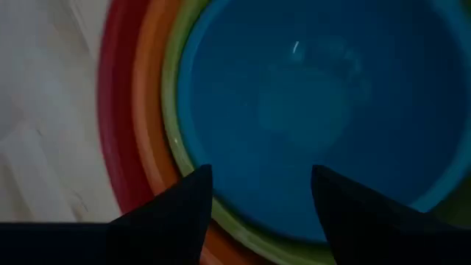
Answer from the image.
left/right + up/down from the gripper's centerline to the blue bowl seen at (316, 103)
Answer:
right: 4.2 centimeters / up: 1.8 centimeters
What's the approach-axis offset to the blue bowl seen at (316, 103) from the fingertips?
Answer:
6.2 centimeters
